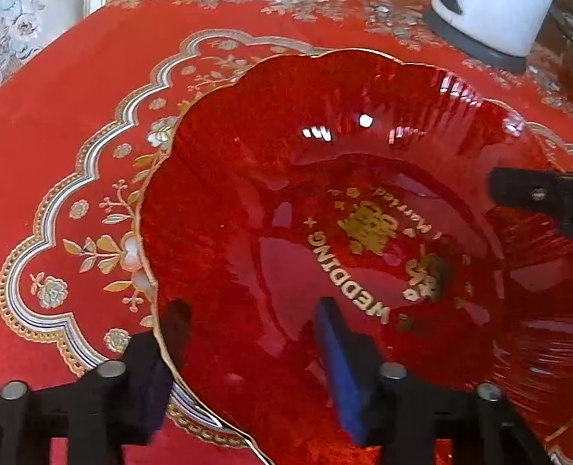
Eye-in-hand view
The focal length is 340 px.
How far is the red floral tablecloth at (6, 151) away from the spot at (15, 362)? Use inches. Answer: About 6.0 inches.
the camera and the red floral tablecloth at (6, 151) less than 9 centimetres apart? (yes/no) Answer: No.
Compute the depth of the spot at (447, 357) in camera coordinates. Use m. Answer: About 0.131 metres.
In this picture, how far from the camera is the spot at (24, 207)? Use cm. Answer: About 15.2 centimetres.
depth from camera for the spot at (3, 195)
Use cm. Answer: About 15.5 centimetres.
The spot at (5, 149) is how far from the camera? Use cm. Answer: About 17.4 centimetres.
